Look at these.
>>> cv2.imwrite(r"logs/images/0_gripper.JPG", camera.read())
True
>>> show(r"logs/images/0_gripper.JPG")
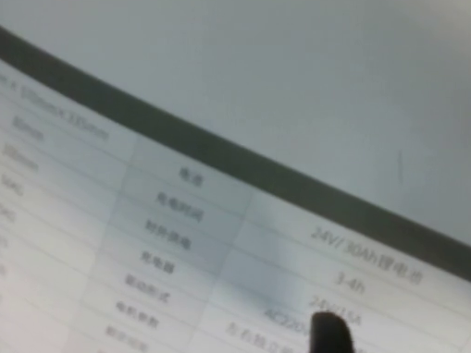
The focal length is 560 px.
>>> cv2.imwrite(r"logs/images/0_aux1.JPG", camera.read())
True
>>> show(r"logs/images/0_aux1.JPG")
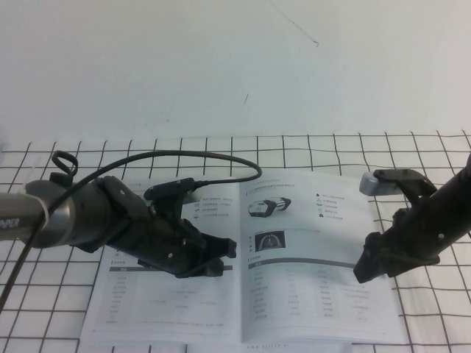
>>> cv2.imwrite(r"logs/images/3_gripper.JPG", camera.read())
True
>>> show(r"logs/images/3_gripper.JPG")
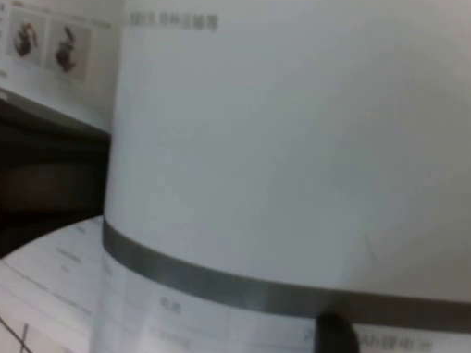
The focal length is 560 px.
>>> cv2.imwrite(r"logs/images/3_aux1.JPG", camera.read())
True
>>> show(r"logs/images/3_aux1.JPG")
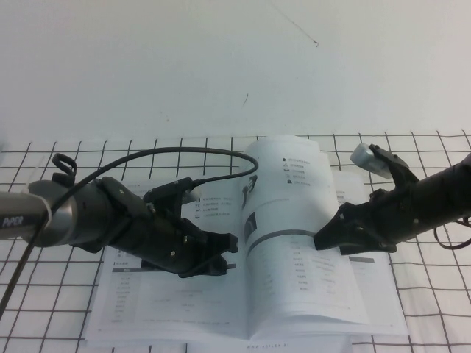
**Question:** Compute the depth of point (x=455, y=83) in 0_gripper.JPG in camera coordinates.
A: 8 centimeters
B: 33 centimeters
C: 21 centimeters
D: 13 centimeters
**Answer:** D

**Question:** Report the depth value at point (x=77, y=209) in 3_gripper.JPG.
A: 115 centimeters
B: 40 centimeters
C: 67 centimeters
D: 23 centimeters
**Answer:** D

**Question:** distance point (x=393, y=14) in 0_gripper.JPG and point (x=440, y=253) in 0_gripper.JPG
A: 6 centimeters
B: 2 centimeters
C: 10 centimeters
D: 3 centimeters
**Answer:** A

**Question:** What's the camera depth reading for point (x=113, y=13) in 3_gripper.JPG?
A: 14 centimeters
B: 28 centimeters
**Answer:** B

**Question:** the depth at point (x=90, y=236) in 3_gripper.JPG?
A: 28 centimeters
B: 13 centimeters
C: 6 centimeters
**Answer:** A

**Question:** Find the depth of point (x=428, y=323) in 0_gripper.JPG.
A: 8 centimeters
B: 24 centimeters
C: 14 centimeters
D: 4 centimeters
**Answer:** C

